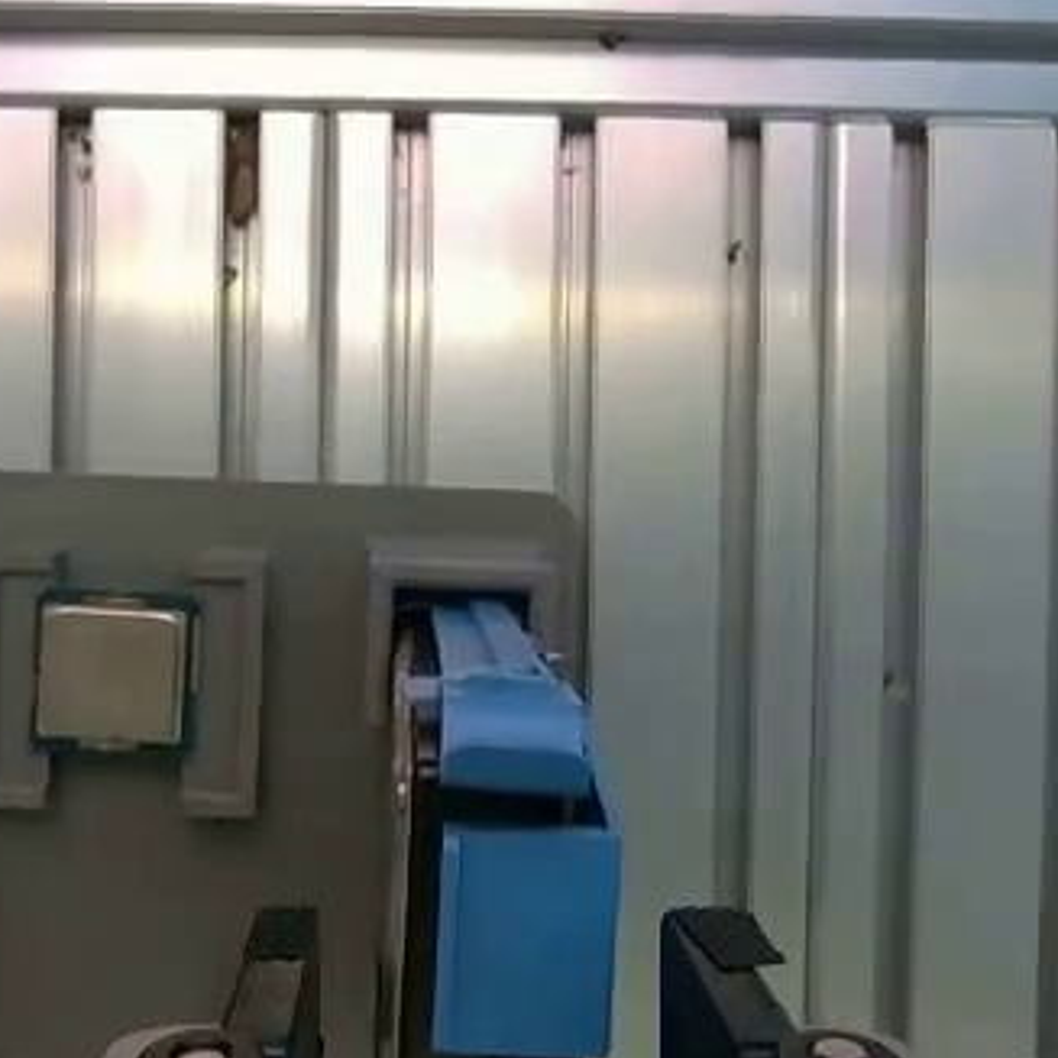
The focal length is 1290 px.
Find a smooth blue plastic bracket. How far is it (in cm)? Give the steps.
Location: (529, 842)
Edge pixels: (446, 830), (614, 829)
Span in pixels = sqrt((614 - 446)**2 + (830 - 829)**2) = 168 px
True span ~ 1.9 cm
Distance from the camera = focal length * true span / span in pixels = 1290 * 1.9 / 168 = 14.6 cm
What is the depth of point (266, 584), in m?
0.295
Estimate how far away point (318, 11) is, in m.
0.304
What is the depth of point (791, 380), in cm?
30.8
